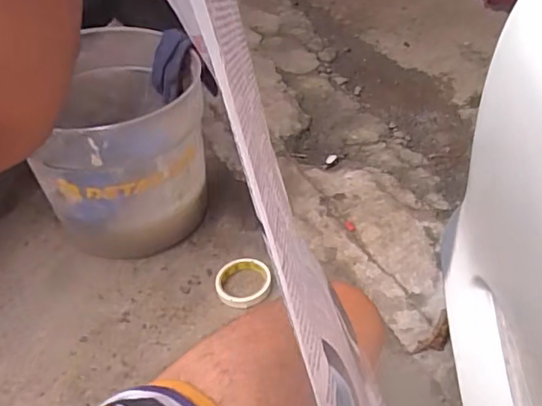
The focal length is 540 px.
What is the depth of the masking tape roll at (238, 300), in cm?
93.0
